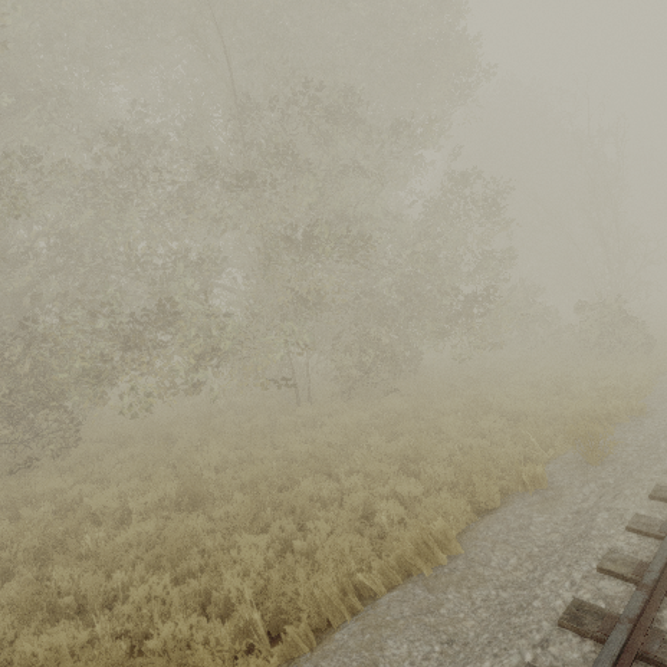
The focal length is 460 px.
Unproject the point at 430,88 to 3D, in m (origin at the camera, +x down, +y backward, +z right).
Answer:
(-8.18, -15.69, 3.18)

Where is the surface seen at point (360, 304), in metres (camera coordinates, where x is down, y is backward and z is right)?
(-0.95, -15.09, 0.81)

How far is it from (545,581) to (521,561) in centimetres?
54

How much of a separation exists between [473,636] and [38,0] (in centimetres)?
1705

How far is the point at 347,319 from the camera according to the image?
14740 mm

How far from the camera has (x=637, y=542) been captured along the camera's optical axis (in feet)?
17.2

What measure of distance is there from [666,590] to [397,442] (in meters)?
5.80

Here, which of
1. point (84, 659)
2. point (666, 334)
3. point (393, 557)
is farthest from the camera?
point (666, 334)

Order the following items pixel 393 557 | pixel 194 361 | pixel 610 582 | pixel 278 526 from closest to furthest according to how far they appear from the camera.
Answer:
pixel 610 582, pixel 393 557, pixel 278 526, pixel 194 361

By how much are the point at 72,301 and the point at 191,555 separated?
33.7 feet

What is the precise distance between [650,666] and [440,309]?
43.2 ft

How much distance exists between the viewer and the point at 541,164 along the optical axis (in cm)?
3167

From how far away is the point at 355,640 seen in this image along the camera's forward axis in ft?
14.0

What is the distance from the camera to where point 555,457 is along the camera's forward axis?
28.5 ft

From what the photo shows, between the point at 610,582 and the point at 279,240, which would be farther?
the point at 279,240

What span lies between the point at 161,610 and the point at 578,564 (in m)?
4.53

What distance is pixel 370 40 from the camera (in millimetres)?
15223

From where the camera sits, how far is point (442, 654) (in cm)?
403

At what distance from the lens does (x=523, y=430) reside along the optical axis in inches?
379

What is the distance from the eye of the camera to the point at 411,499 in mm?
7670

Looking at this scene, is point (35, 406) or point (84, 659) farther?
point (35, 406)

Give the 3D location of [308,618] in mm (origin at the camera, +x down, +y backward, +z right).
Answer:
(3145, -5042, -293)

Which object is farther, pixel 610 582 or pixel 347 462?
pixel 347 462
